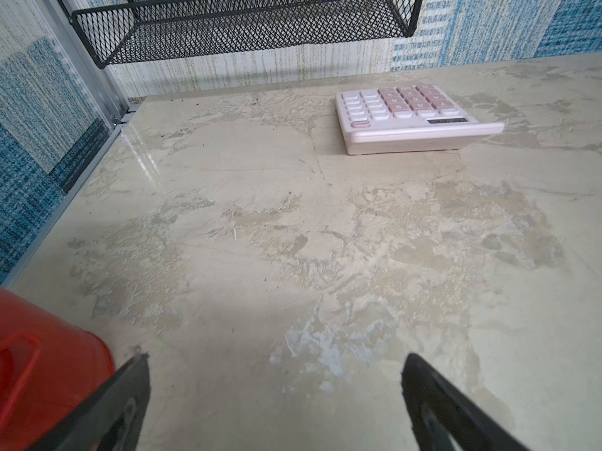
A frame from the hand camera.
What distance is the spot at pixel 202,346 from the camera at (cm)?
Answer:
Approx. 16.2 cm
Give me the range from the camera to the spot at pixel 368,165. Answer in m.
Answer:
Approx. 0.250 m
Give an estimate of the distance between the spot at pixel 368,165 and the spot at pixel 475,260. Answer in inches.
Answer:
Approx. 4.4 in
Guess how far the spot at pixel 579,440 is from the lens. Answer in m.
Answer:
Approx. 0.136 m
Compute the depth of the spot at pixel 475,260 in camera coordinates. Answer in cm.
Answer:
Approx. 19.2 cm
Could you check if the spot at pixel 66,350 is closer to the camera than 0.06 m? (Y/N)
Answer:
N
